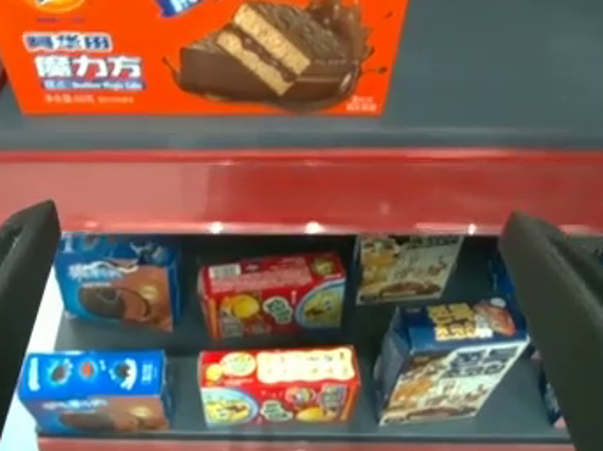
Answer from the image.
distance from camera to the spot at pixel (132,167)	0.283m
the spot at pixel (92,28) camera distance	0.256m
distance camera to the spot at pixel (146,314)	0.667m
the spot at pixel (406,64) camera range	0.336m
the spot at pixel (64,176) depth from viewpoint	0.284m
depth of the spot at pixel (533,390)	0.654m
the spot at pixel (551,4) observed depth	0.390m
